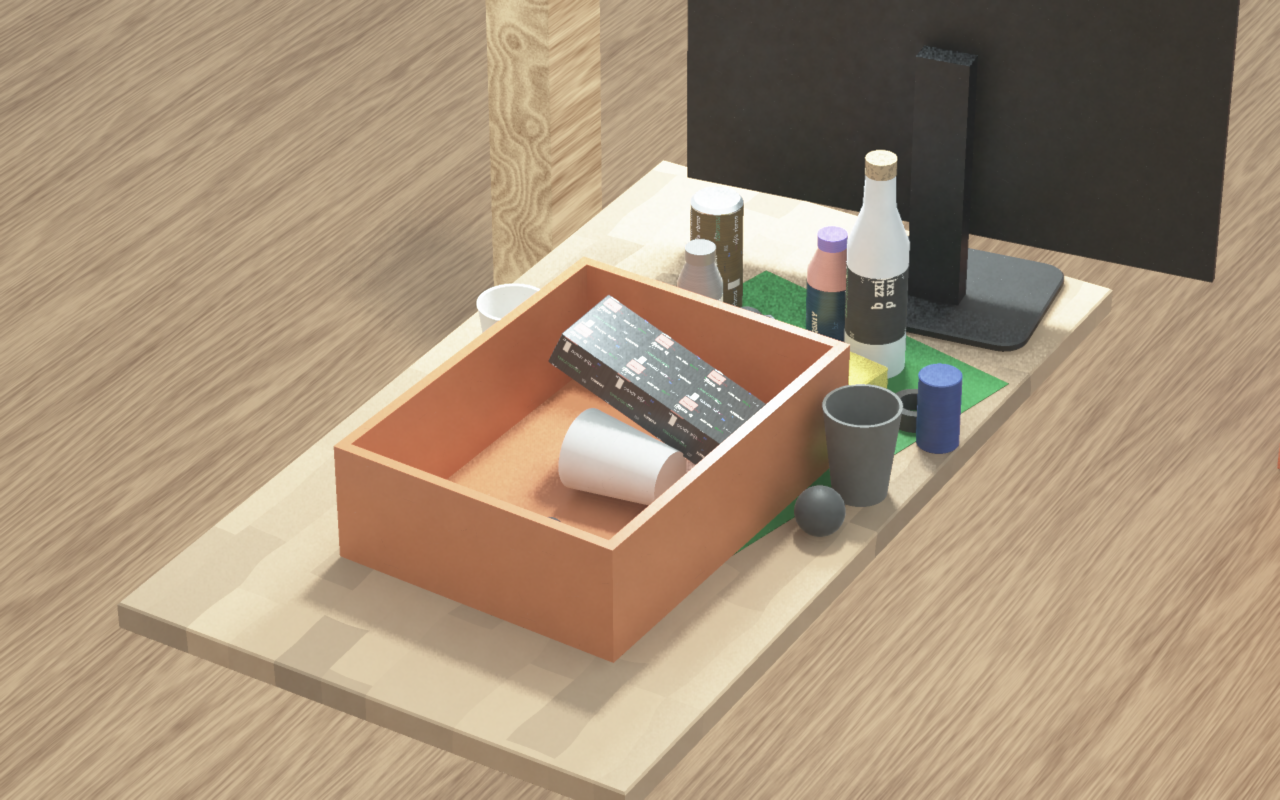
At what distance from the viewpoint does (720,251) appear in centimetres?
370.8

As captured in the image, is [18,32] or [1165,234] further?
[18,32]

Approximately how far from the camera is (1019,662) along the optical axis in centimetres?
479.5

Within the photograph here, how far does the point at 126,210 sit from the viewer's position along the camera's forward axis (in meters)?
5.788

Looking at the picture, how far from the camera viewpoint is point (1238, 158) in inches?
232.83

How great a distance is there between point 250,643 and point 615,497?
1.240 feet

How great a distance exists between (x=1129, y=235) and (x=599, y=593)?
2.454 ft

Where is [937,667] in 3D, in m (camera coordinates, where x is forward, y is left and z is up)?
(4.786, -0.380, -0.341)

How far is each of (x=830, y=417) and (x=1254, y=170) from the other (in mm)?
2595

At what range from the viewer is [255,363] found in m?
5.411

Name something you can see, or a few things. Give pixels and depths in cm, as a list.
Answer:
- bottle [827,284]: 366.0 cm

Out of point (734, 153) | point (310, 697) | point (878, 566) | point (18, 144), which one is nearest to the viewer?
point (310, 697)

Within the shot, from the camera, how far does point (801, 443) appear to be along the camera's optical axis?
11.392 ft

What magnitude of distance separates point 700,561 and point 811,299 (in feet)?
1.355

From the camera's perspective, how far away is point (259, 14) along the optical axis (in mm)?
6352

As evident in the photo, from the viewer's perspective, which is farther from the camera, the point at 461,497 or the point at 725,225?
the point at 725,225

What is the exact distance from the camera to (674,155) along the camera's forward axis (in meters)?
5.929

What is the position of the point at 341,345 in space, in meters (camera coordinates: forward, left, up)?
(5.451, 0.434, 0.079)
